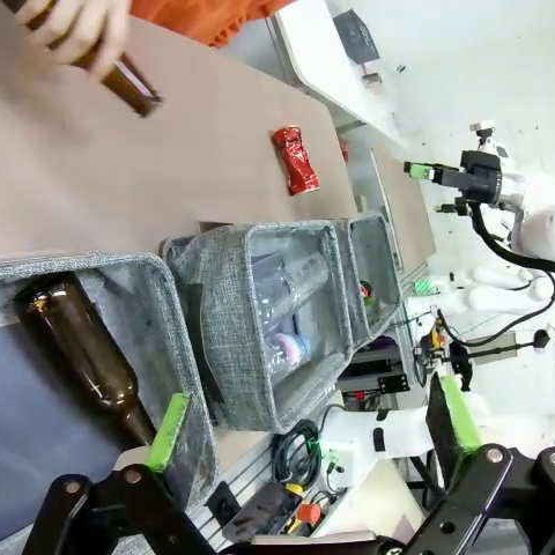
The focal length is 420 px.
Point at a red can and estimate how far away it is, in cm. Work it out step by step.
Pixel: (302, 178)
Edge pixels: (284, 127), (305, 191)
Span in the image = sqrt((305 - 284)^2 + (191 - 127)^2) = 67 px
Actual span ≈ 12.2 cm
Distance = focal length * actual span / span in the image = 420 * 12.2 / 67 = 76.5 cm
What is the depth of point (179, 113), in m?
0.544
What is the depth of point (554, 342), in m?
2.427
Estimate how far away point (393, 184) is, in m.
2.004
